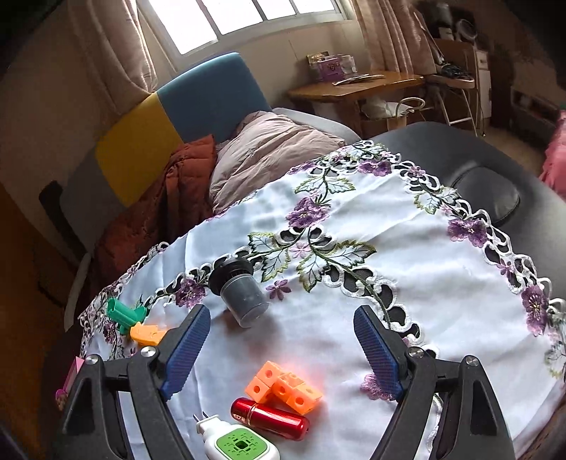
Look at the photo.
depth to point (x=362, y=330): 10 centimeters.
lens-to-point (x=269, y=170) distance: 47 centimeters.
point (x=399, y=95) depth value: 72 centimeters.
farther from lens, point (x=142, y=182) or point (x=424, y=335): Point (x=142, y=182).
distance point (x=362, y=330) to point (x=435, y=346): 11 centimeters.
